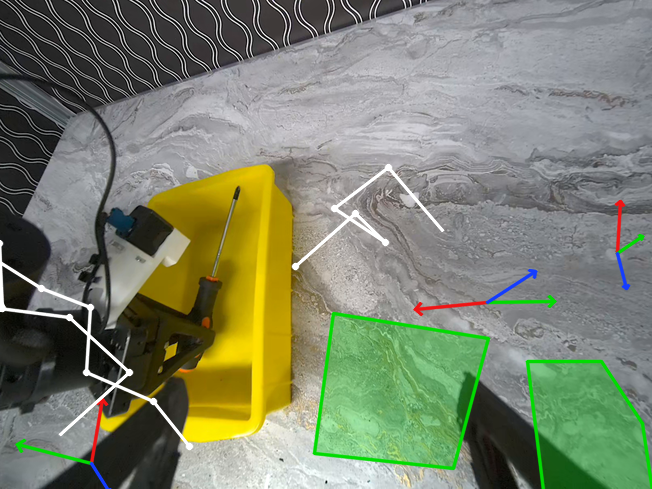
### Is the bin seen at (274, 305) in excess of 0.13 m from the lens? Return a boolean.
true

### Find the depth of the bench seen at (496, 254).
approximately 0.267 m

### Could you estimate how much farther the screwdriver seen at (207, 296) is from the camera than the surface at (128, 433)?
approximately 0.236 m

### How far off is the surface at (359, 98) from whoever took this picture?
approximately 0.389 m

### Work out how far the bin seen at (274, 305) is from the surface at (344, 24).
approximately 0.476 m

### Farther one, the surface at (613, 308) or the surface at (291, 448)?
the surface at (291, 448)

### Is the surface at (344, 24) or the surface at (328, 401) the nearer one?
the surface at (328, 401)

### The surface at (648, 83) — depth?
approximately 0.268 m

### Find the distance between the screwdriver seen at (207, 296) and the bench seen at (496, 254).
approximately 0.304 m

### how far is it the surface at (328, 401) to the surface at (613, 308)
approximately 0.257 m

